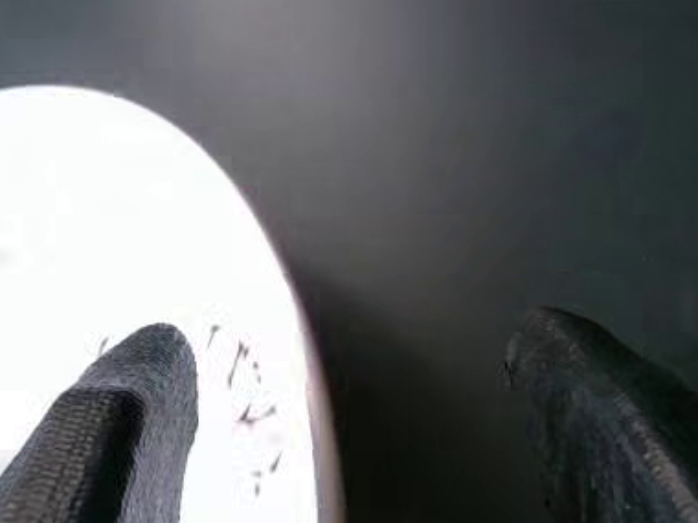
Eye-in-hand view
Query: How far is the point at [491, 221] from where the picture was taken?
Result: 5.9 inches
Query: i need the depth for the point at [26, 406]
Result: 6.6 inches
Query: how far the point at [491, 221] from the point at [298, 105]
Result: 2.5 inches
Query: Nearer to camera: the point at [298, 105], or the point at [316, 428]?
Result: the point at [316, 428]
